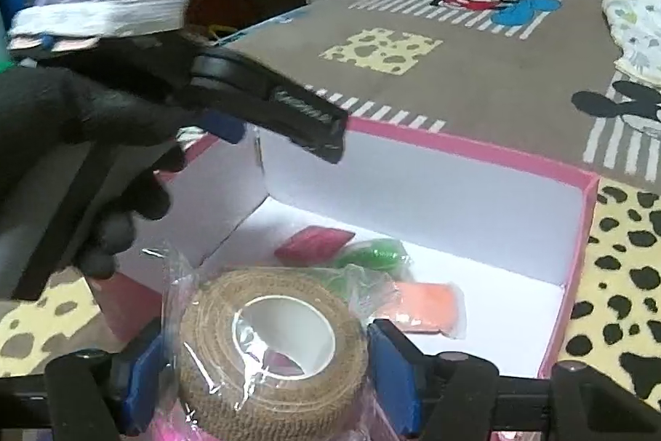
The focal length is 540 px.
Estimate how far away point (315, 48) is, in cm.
78.7
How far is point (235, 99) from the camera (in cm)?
22.4
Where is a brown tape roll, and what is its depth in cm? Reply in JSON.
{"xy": [257, 407], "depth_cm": 11.5}
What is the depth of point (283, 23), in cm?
92.5
